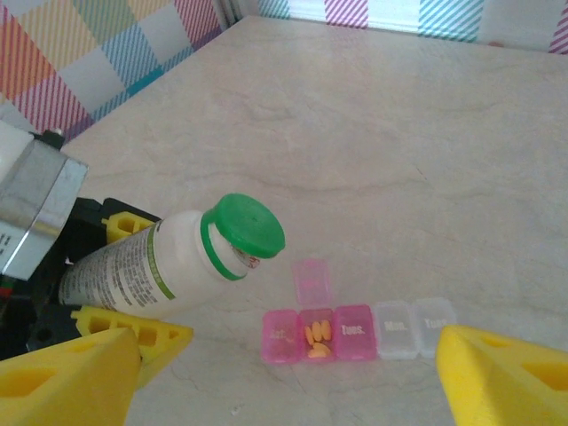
estimated 3D distance, pixel (449, 194) to pixel (92, 193) ... 442 millimeters
extra depth of pixel (56, 26) over pixel (449, 194) ... 222 millimeters
estimated 3D distance, pixel (558, 245) to pixel (365, 327) ... 176 millimeters
farther object (pixel (92, 193) | pixel (344, 31)) ... Pixel (344, 31)
